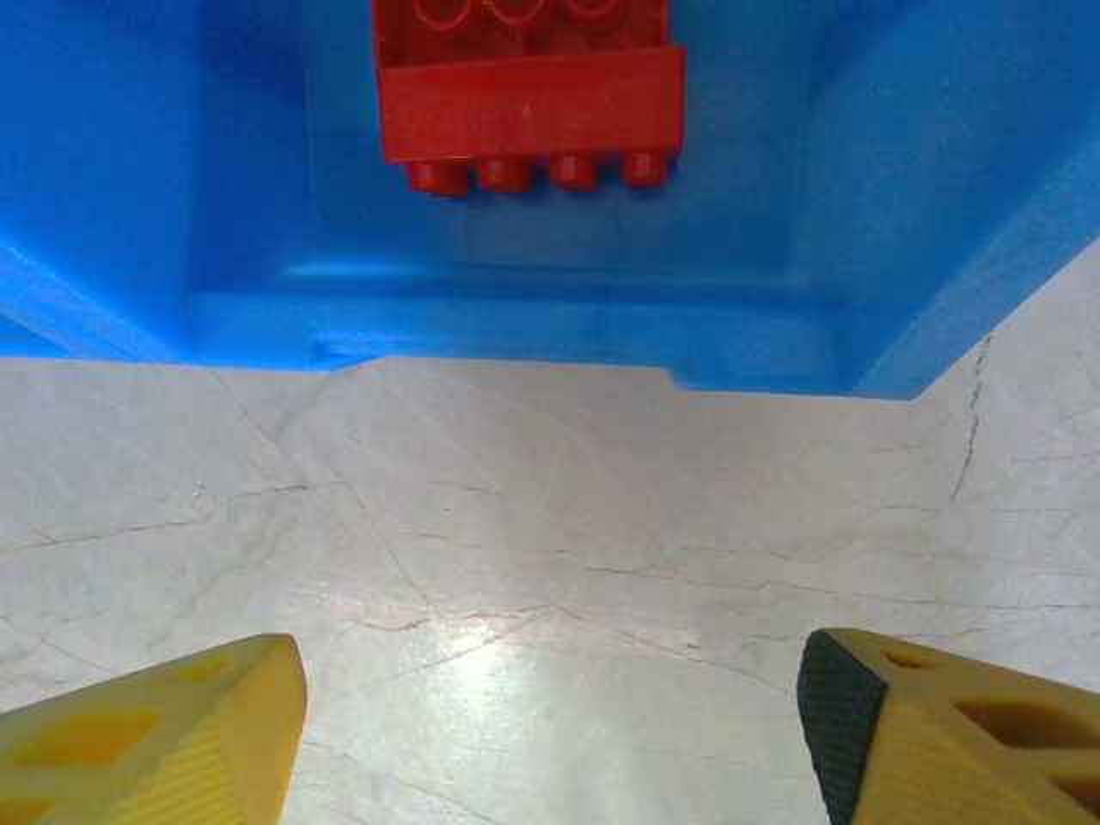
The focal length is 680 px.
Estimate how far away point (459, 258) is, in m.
0.177
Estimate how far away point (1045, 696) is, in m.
0.070
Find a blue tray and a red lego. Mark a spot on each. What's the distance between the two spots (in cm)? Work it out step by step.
Blue tray: at (887, 172), depth ≈ 10.5 cm
Red lego: at (499, 90), depth ≈ 13.7 cm
Gap in the image plane ≈ 6.9 cm
Depth gap = 13.7 - 10.5 = 3.2 cm
Distance = sqrt(gap in the image plane^2 + depth gap^2) = sqrt(6.9^2 + 3.2^2) = 7.6 cm
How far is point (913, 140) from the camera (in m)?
0.096
